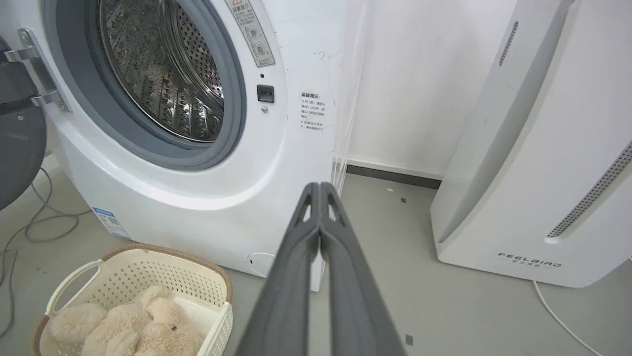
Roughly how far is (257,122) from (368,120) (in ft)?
1.813

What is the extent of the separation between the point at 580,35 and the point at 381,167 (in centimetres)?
64.1

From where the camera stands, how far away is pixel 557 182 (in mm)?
419

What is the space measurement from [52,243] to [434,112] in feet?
3.976

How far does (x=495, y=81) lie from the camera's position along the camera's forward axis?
477 millimetres

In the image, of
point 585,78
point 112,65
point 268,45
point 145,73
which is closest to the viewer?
point 268,45

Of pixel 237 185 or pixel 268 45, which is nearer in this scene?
pixel 268 45

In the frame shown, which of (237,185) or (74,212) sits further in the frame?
(74,212)

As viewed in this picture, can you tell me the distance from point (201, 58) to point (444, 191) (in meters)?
0.734

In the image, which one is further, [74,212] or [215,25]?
[74,212]

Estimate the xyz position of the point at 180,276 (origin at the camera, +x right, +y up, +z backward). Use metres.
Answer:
(-0.298, -0.225, -0.531)

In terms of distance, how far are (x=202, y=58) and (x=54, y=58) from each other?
11.21 inches

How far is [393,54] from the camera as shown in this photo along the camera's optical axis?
679 mm

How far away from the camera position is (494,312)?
56.5cm

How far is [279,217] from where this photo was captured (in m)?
0.430

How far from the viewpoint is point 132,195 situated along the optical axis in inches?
20.01

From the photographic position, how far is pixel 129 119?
47.4 cm

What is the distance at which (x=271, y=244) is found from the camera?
1.602ft

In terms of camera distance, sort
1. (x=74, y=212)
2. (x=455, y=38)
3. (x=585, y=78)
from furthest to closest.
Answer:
(x=74, y=212) > (x=455, y=38) > (x=585, y=78)

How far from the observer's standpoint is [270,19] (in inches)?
9.76

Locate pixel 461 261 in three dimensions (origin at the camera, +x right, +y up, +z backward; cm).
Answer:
(38.9, -22.8, -63.0)

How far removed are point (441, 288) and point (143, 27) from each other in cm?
91.0

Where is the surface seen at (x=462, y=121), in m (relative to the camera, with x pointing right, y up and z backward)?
(0.455, 0.163, -0.739)
